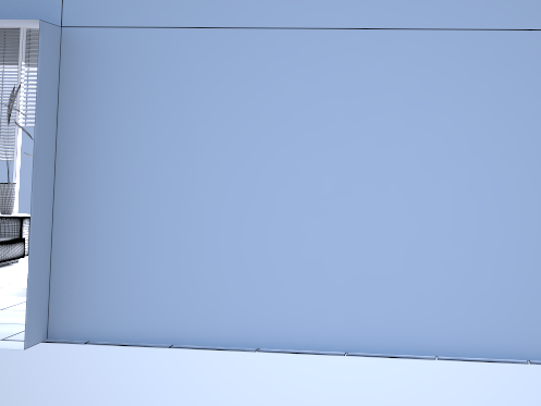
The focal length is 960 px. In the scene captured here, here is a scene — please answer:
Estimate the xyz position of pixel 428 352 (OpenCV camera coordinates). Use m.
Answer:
(1.07, 1.00, 6.58)

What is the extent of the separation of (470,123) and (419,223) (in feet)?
2.52

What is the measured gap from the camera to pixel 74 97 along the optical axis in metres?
6.98

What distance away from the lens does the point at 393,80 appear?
6544 mm

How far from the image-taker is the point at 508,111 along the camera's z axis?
6.40 meters

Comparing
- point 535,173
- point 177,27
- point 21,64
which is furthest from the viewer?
point 21,64

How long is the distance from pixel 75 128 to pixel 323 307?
7.13 ft

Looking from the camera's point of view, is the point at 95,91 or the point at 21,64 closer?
the point at 95,91

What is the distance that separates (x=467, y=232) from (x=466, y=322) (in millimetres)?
603

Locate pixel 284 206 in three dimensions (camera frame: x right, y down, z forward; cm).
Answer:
(10, 2, 673)

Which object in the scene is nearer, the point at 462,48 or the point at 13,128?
the point at 462,48

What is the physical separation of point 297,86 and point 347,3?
2.22ft

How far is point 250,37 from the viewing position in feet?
22.1

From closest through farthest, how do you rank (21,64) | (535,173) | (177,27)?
1. (535,173)
2. (177,27)
3. (21,64)

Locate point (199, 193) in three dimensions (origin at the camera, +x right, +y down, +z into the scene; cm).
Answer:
(-49, -7, 684)

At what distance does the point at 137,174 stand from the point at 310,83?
139 cm

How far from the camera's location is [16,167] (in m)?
13.7

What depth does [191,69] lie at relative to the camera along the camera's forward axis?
22.4 ft

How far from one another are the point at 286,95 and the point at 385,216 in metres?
1.08

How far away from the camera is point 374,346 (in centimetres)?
665

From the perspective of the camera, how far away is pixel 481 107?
6.44m

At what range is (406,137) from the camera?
21.5ft

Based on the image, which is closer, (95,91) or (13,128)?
(95,91)
